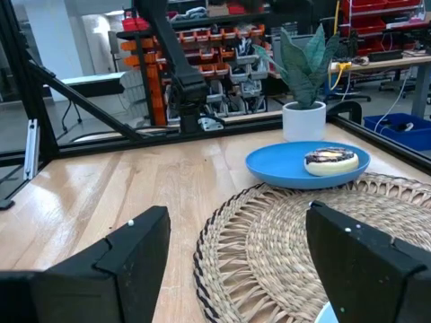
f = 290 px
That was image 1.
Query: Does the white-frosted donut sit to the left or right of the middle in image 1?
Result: right
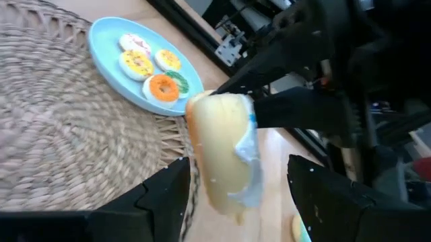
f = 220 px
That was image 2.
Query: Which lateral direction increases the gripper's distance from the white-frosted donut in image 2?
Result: right
